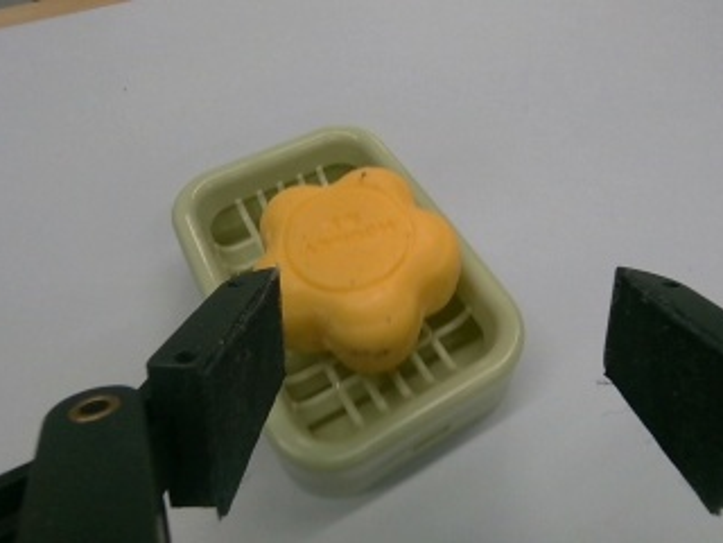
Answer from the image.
Of the point at (577, 170) and the point at (290, 433), which is a longer way from the camera? The point at (577, 170)
Estimate the distance between the camera and the point at (410, 84). Use centimetres. 26.3cm
Distance from the point at (410, 84) to the point at (367, 485)? Use centimetres. 20.2cm
Need the farther of the point at (647, 374) and the point at (267, 229) from the camera. The point at (267, 229)
Distance from the point at (267, 229) to the point at (290, 433)? Use centimetres. 6.3cm
Is the point at (367, 485) or is the point at (150, 292) the farther one from the camera? The point at (150, 292)
dist the point at (577, 170) to the point at (150, 292)? Use centimetres. 19.5cm
